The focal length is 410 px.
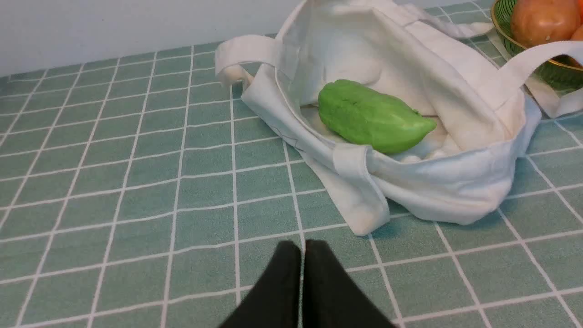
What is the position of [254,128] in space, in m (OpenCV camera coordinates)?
(-0.037, -0.039, 0.388)

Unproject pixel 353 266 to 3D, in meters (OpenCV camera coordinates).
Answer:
(0.039, 0.064, 0.268)

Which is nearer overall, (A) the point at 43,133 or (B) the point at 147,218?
(B) the point at 147,218

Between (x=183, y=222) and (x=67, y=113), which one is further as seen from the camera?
(x=67, y=113)

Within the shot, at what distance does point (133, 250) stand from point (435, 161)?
0.705 ft

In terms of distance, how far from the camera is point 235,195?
32.5 centimetres

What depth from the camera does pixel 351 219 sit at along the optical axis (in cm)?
28.8

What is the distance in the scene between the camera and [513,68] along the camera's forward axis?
30.3 centimetres

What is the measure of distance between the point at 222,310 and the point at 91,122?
0.869ft

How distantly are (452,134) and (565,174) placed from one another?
91 mm

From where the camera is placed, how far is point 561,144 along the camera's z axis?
0.34m

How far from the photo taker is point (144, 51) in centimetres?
52.1

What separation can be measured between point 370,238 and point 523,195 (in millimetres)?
119

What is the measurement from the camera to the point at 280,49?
347mm

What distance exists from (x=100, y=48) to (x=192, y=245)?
13.37 inches

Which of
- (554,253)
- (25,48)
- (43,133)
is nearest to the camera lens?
(554,253)

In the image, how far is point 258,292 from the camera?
8.6cm

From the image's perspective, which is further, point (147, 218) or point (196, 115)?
point (196, 115)

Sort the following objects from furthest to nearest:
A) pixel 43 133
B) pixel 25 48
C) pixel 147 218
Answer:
pixel 25 48 > pixel 43 133 > pixel 147 218

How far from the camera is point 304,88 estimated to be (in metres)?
0.40

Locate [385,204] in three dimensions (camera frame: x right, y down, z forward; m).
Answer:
(0.059, 0.023, 0.267)

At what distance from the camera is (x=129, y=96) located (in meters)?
0.45

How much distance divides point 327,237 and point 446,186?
0.09 meters
